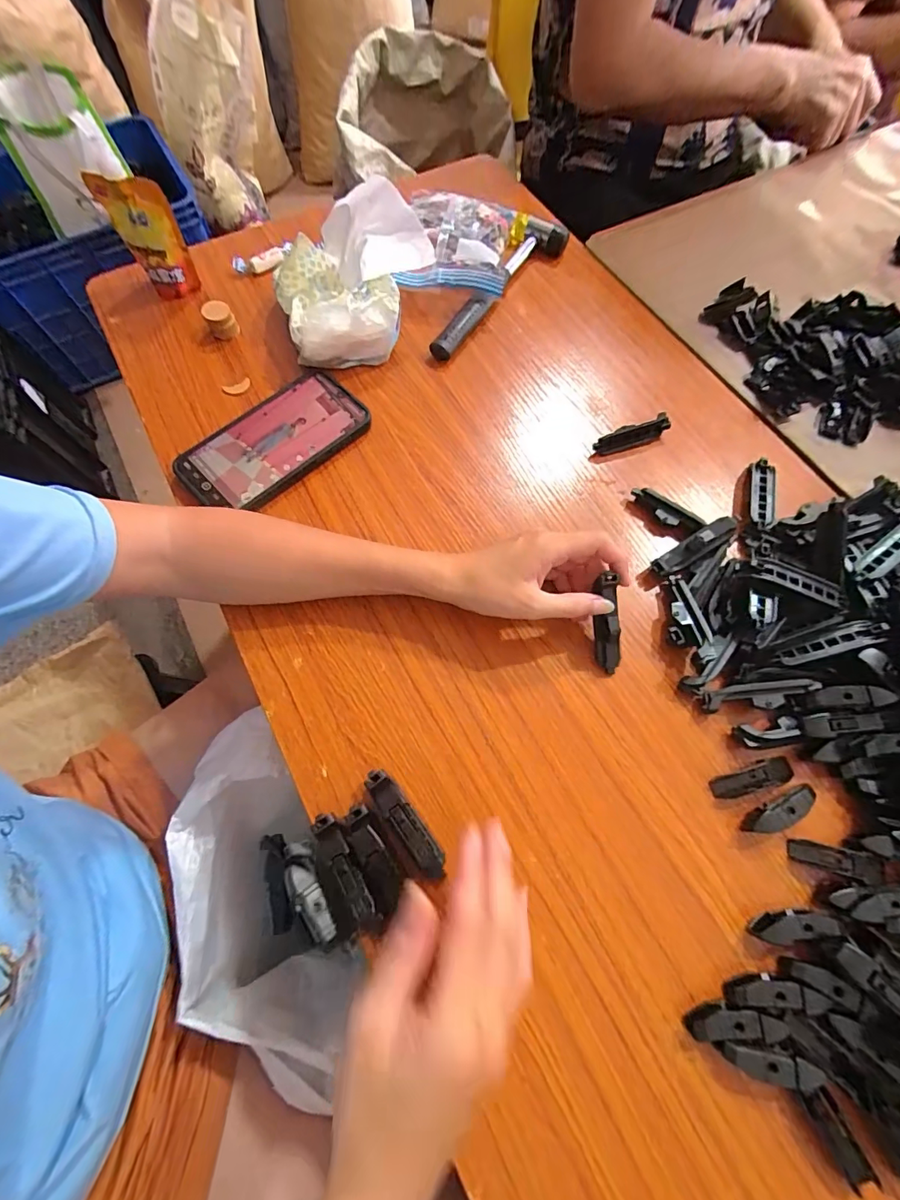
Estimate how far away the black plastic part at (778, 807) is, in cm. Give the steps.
Edge pixels: (744, 831), (815, 793)
Physical size parallel to the image plane ≈ 5.3 cm
Apparent size = √((815 - 744)² + (831 - 793)²) = 81 px
Focal length ≈ 460 px
Distance = focal length × physical size / apparent size = 460 × 5.3 / 81 = 30.1 cm
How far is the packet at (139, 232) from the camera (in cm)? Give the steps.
Edge pixels: (96, 173), (182, 298)
Physical size parallel to the image plane ≈ 14.4 cm
Apparent size = √((182 - 96)² + (298 - 173)²) = 152 px
Distance = focal length × physical size / apparent size = 460 × 14.4 / 152 = 43.6 cm
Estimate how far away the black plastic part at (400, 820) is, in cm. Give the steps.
Edge pixels: (367, 777), (440, 881)
Physical size parallel to the image plane ≈ 8.1 cm
Apparent size = √((440 - 367)² + (881 - 777)²) = 127 px
Distance = focal length × physical size / apparent size = 460 × 8.1 / 127 = 29.3 cm
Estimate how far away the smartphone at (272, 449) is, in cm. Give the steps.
Edge pixels: (194, 499), (352, 395)
Physical size parallel to the image plane ≈ 16.6 cm
Apparent size = √((352 - 194)² + (499 - 395)²) = 189 px
Distance = focal length × physical size / apparent size = 460 × 16.6 / 189 = 40.4 cm
